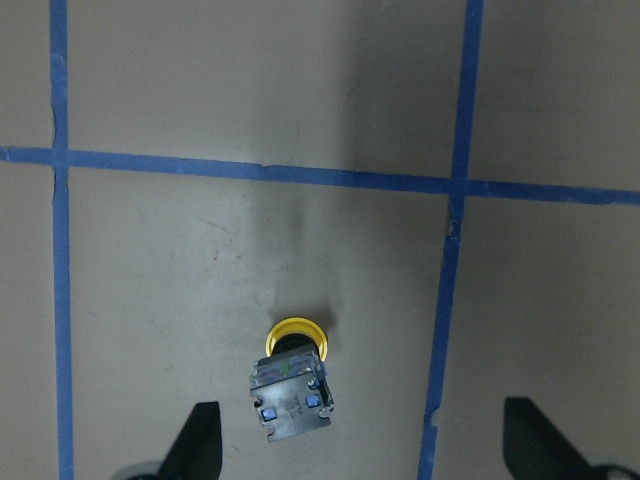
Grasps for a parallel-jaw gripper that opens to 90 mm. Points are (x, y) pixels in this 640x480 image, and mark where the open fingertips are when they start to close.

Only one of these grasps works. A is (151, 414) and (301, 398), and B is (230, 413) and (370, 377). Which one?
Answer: B

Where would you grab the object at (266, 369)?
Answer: [[242, 392], [345, 361]]

